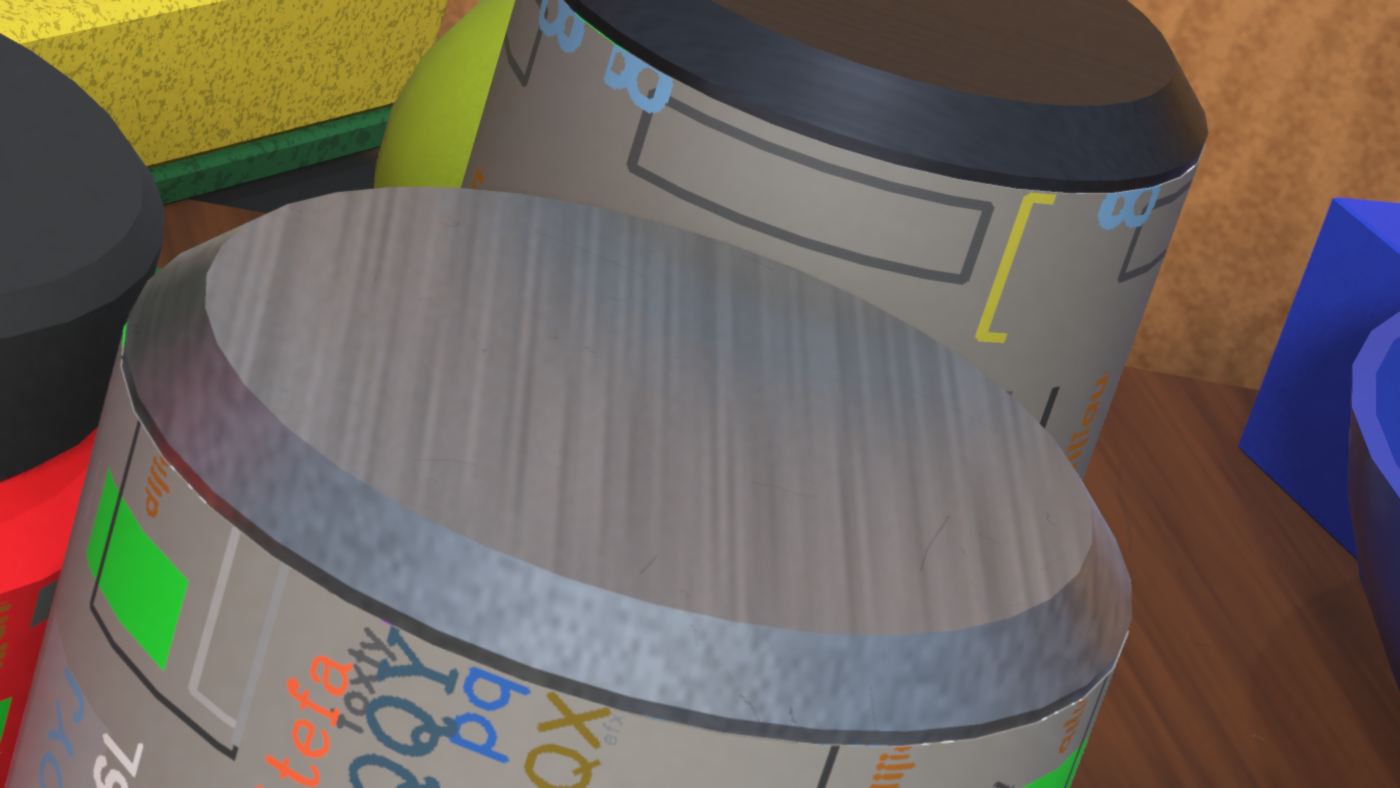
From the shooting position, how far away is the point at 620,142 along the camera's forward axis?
0.303m

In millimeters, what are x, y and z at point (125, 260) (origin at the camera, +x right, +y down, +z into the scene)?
(-38, -9, 282)

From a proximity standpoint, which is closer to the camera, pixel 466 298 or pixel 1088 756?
pixel 466 298

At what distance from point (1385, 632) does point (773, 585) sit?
26.1 centimetres

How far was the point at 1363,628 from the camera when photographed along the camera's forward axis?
57.3cm

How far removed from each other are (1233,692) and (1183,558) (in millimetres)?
37

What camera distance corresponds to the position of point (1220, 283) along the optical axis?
3.208 feet

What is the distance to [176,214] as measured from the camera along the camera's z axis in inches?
22.93

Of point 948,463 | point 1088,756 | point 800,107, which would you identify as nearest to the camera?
point 948,463

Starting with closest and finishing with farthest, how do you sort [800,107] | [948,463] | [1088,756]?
[948,463] → [800,107] → [1088,756]

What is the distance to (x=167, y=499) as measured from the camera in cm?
25.0

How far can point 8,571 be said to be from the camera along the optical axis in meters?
0.278

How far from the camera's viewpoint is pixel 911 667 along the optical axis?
0.806ft

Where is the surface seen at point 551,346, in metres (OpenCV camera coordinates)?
(-0.009, -0.003, 0.269)

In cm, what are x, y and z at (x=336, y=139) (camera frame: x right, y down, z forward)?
(-5.3, -3.7, 61.2)

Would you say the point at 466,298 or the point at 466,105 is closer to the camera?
the point at 466,298

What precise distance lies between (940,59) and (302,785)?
0.085 m

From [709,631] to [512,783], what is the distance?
0.56 inches

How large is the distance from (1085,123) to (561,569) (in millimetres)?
78

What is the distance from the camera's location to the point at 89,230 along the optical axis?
0.282 m

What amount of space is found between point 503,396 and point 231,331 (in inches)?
0.67

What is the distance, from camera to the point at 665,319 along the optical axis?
0.912 feet

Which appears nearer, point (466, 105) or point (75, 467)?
point (75, 467)
